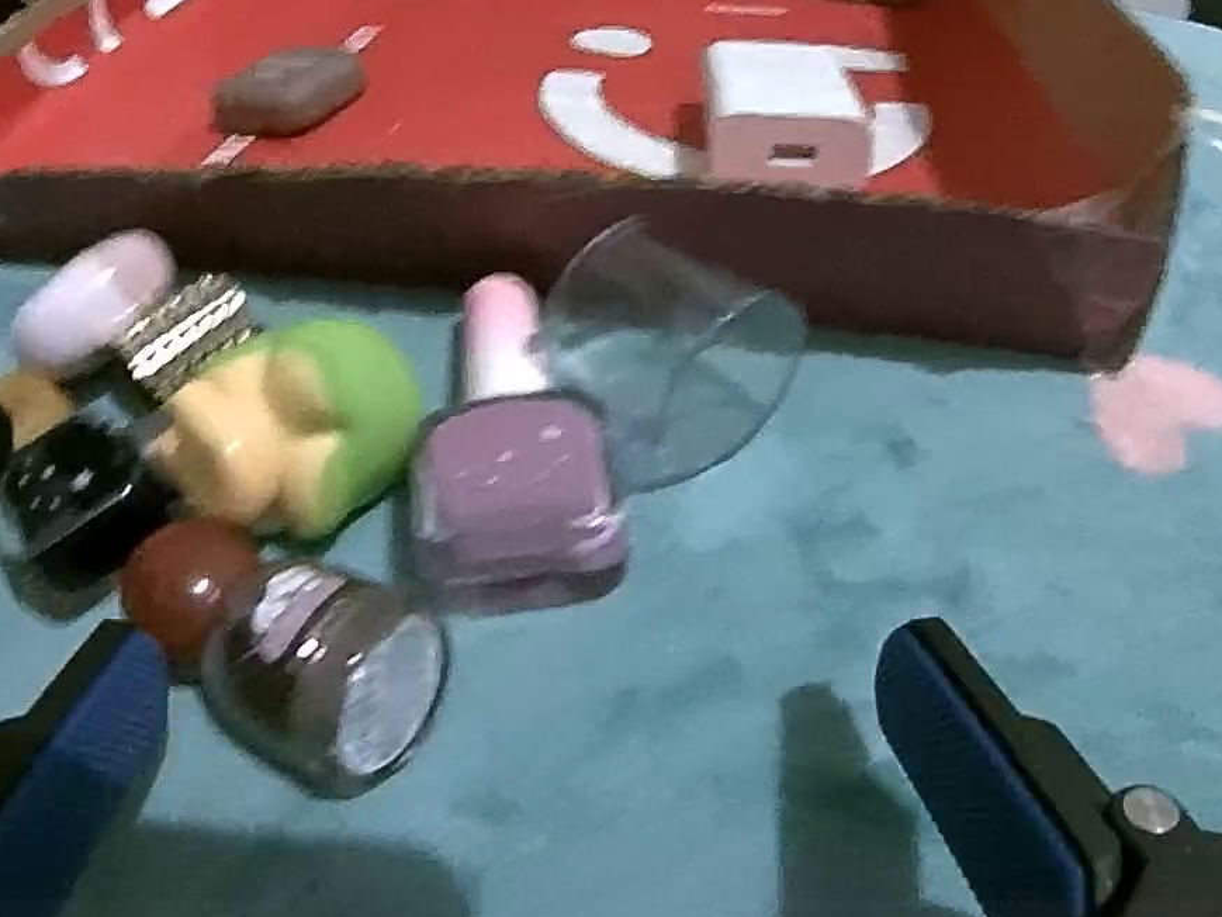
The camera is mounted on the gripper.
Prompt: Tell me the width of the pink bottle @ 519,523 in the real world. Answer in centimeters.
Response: ~3.2 cm

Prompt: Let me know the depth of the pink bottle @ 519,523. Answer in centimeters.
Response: ~13.9 cm

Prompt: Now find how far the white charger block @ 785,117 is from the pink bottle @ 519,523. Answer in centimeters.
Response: ~14.3 cm

